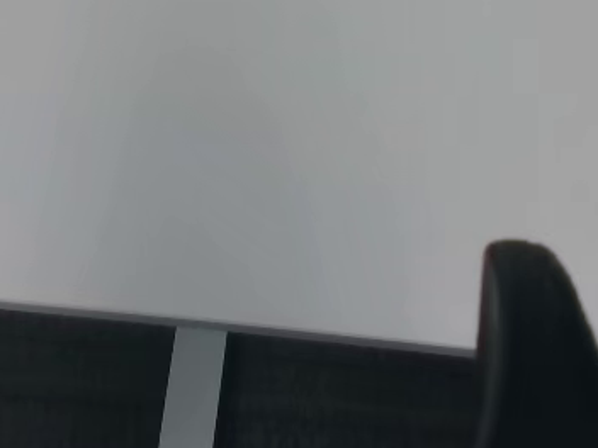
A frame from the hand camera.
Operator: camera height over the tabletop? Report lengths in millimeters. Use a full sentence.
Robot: The camera is 469 mm above the tabletop.
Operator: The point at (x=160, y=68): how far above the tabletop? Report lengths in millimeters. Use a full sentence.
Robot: Measured up from the tabletop, the point at (x=160, y=68) is at 0 mm.
